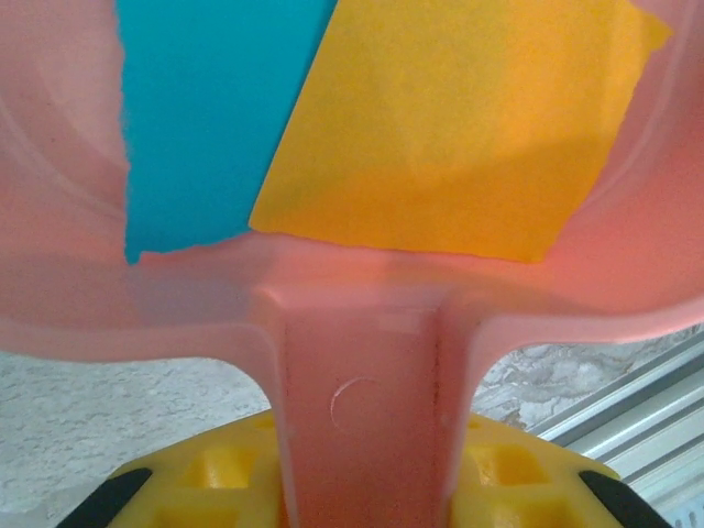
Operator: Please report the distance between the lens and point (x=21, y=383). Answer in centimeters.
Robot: 17.8 cm
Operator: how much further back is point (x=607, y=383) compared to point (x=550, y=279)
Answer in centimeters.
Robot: 17.3 cm
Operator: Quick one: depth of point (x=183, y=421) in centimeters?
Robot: 19.9 cm
